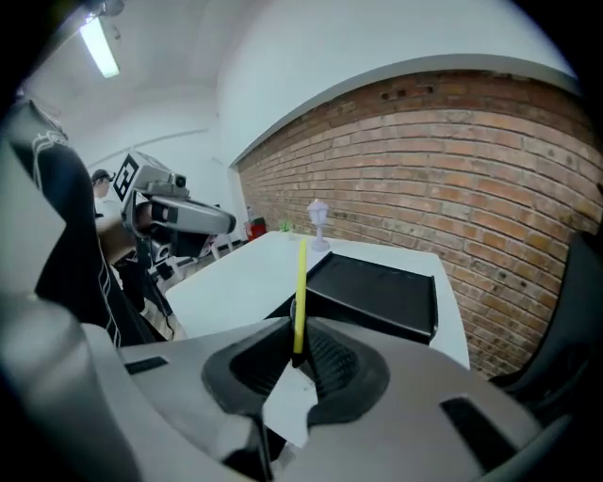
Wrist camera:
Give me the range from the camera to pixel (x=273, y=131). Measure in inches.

about 35.1 inches

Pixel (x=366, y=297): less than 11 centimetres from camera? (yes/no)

no

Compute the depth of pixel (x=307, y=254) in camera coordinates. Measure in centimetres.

about 50.7 centimetres

